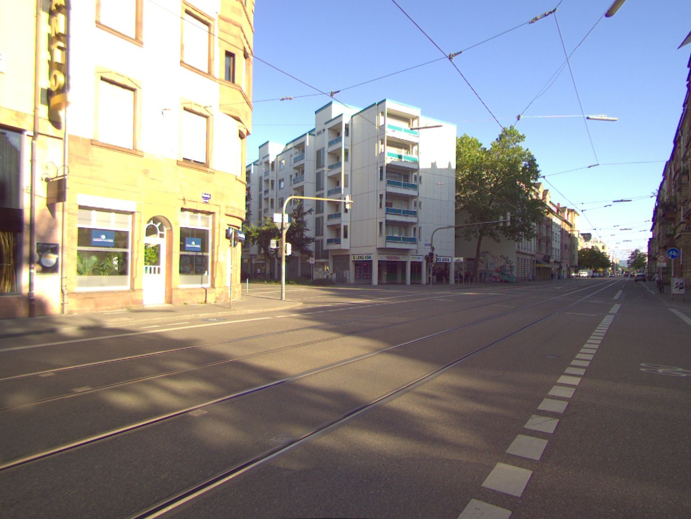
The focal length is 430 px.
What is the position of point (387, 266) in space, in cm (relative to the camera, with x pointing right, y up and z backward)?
(595, -98, -6097)

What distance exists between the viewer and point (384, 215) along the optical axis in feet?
143

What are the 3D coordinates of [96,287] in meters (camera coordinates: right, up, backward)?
(-7.85, -0.84, -13.19)

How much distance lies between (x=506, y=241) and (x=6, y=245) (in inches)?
2370

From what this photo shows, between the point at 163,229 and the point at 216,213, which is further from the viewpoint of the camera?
the point at 216,213

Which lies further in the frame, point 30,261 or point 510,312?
point 510,312

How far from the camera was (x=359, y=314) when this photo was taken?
13258 mm

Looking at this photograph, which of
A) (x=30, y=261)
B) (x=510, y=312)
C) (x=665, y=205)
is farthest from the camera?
(x=665, y=205)

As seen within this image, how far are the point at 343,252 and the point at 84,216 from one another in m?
37.5

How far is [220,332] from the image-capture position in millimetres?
9176

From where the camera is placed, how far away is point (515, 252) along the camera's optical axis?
6268cm

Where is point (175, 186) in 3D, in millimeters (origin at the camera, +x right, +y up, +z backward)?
(-6196, 2554, -15402)

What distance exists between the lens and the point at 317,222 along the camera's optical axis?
5368cm

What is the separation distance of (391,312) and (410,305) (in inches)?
101

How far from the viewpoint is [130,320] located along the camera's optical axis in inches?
439

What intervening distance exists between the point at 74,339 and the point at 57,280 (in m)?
5.07

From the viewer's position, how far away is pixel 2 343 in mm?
7715

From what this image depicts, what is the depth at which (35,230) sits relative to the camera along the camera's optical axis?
1160 centimetres

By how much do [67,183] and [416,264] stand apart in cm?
4528

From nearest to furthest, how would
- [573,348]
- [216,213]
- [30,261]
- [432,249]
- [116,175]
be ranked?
1. [573,348]
2. [30,261]
3. [116,175]
4. [216,213]
5. [432,249]

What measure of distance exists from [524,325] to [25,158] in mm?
14116

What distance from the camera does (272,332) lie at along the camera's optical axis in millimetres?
9332

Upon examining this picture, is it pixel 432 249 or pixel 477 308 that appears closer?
pixel 477 308
